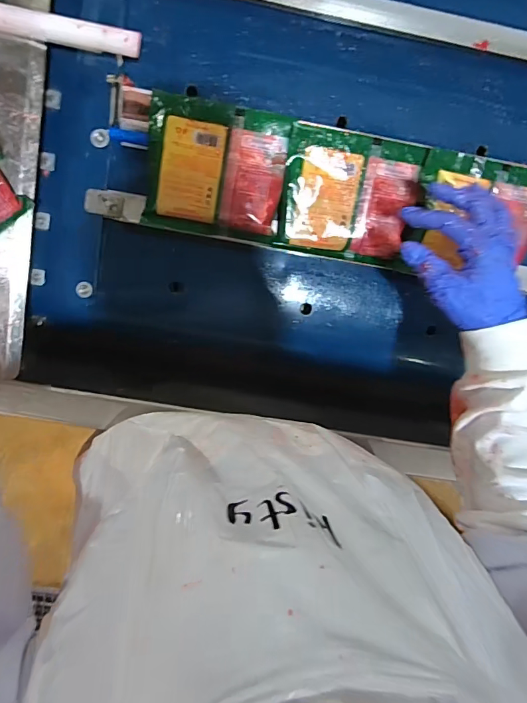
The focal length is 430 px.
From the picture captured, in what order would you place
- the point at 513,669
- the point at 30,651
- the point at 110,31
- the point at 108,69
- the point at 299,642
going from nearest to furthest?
the point at 299,642
the point at 30,651
the point at 513,669
the point at 110,31
the point at 108,69

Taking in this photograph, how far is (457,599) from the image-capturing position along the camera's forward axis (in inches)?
9.70

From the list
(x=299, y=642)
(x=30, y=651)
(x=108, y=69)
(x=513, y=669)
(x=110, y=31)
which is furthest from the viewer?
(x=108, y=69)

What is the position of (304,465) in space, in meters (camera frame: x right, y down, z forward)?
(0.029, 0.080, 0.319)

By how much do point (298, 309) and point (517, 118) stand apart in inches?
12.52

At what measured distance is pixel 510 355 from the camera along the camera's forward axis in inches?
14.87

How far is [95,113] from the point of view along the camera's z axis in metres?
0.44

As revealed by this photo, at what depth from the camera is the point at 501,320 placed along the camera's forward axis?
372 mm

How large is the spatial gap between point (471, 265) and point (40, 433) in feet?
4.04

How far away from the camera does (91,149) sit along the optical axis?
0.45 metres

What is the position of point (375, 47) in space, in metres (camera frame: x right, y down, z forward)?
(0.117, -0.320, 0.440)

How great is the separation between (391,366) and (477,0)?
0.42 metres

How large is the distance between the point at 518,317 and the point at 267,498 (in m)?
0.27

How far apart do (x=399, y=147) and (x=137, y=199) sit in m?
0.28

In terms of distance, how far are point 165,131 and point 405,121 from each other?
260 mm

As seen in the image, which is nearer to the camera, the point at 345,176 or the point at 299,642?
the point at 299,642

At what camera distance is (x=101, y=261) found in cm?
48.1

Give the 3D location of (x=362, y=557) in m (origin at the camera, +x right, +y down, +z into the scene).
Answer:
(0.050, 0.105, 0.234)

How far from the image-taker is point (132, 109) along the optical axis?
42.4cm

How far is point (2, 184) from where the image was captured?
41.7cm

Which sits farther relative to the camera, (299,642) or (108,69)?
(108,69)

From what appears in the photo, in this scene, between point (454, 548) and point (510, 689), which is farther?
point (454, 548)

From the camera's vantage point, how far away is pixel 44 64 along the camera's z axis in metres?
0.40
